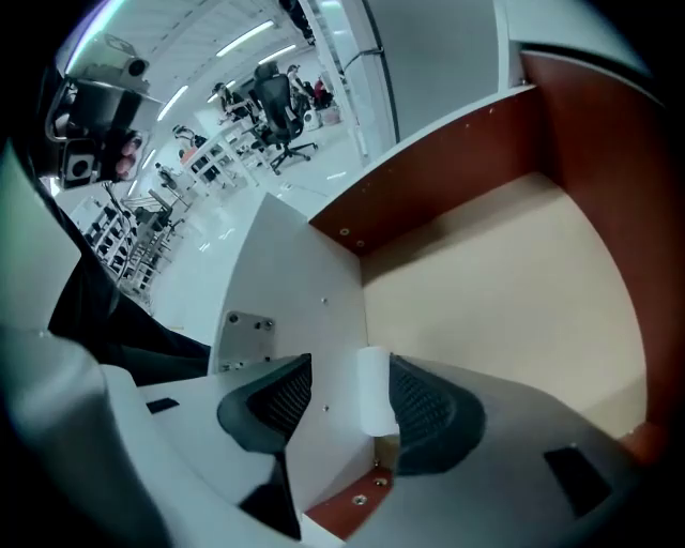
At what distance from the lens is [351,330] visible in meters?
0.194

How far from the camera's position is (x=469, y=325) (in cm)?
13.7

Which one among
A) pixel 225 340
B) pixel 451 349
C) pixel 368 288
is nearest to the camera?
pixel 225 340

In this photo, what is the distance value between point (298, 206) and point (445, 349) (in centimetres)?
132.7

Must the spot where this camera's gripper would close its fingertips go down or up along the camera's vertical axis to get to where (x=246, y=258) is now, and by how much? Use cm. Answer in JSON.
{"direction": "up", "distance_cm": 6.6}

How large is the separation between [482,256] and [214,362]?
0.823ft

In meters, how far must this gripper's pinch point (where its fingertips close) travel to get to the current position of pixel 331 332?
0.063

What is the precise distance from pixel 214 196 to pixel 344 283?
3.322 metres

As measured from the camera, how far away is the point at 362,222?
204 millimetres

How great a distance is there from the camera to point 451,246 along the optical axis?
171 millimetres

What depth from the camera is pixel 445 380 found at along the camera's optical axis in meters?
0.062

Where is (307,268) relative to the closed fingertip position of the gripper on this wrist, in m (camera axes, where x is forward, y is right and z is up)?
(0.069, -0.032, 0.060)

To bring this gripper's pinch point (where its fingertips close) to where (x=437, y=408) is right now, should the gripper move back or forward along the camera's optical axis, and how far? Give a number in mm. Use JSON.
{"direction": "back", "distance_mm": 52}

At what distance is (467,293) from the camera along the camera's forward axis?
5.78 inches

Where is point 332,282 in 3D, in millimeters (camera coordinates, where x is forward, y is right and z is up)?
(198, -13, -10)

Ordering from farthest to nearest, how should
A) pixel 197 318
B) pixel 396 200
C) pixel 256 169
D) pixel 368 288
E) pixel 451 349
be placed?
pixel 256 169 > pixel 197 318 > pixel 368 288 > pixel 396 200 > pixel 451 349

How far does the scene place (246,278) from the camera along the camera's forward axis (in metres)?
0.118

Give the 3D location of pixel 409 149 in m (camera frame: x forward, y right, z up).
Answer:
(0.123, 0.062, 0.117)

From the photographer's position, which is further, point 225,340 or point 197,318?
point 197,318

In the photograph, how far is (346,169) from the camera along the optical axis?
1213 mm

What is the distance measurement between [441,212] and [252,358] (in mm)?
253

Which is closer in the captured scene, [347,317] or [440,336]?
[440,336]

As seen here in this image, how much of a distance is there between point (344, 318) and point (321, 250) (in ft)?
0.291

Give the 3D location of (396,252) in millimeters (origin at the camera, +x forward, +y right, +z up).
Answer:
(222, 76, 32)

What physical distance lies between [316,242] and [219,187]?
3371 mm

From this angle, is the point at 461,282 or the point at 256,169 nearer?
the point at 461,282

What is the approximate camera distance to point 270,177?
1.626 m
